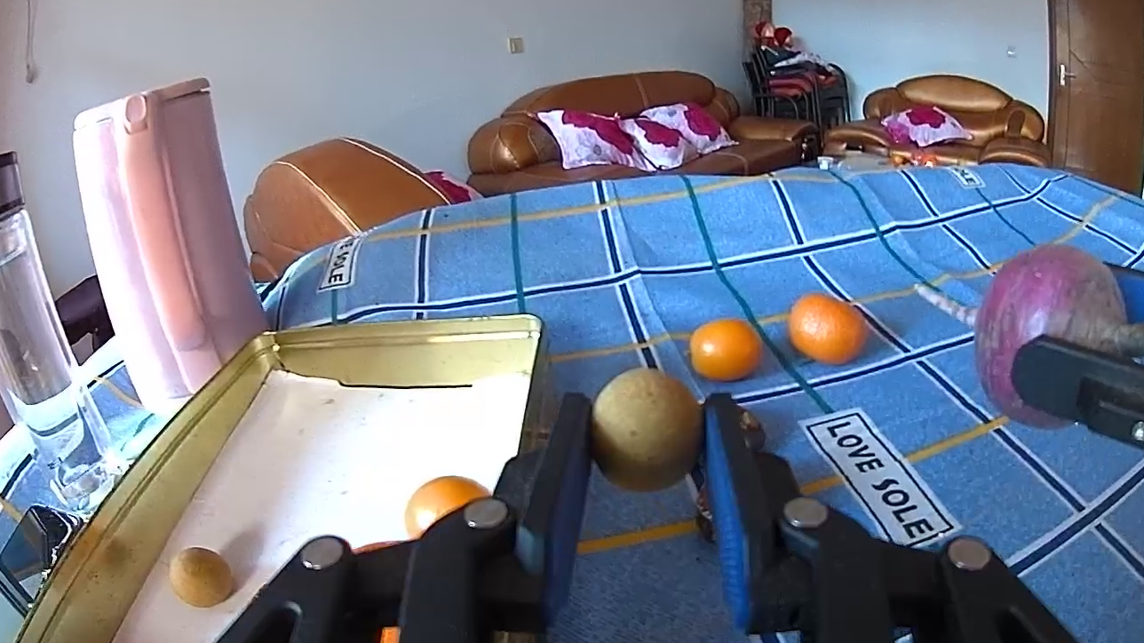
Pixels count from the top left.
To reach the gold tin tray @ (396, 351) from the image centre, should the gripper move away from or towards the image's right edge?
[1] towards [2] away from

2

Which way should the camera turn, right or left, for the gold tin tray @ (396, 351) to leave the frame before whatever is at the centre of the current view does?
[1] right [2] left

1

